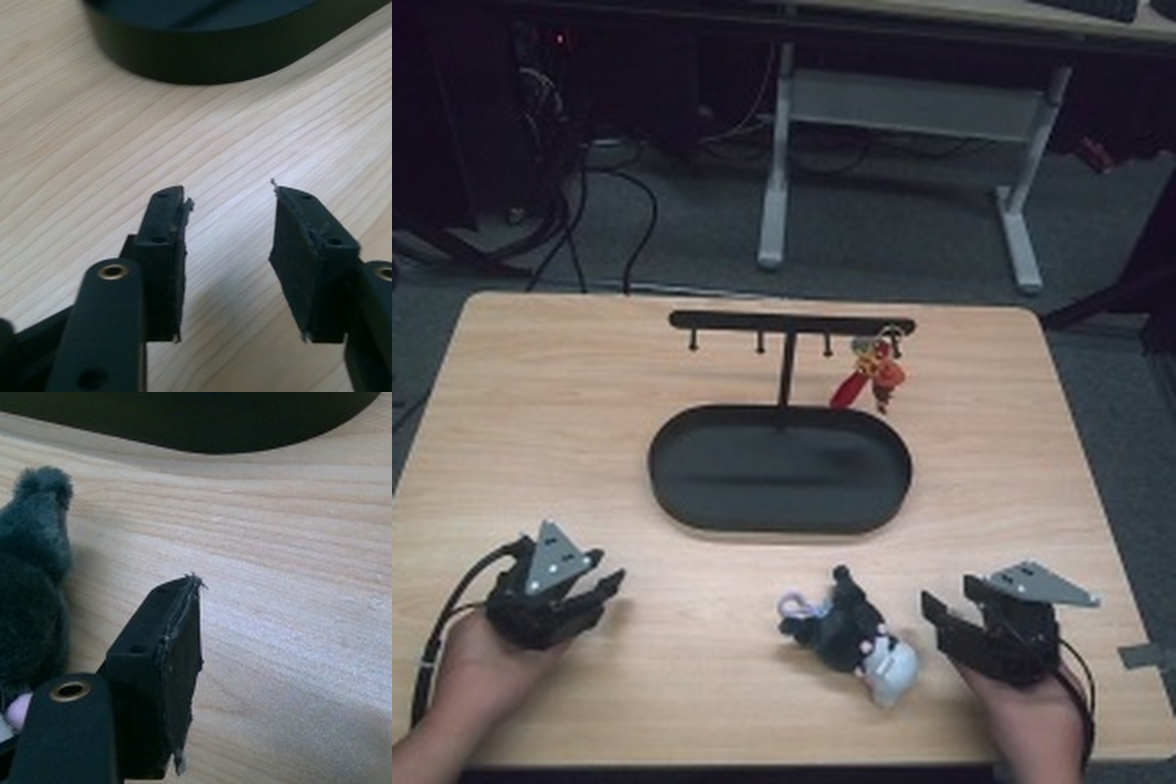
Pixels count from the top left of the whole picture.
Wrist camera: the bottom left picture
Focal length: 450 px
I want to know how far the point at column 111, row 537 is from the camera. I need it in mm. Answer in JSON.
Answer:
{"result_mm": 177}
Hey, which is nearer the camera, the point at column 343, row 615 or the point at column 127, row 407? Answer in JSON.
Answer:
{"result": "point at column 343, row 615"}
What's the distance from my viewpoint to the point at column 233, row 407 (mm)? Answer in JSON.
Answer:
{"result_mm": 170}
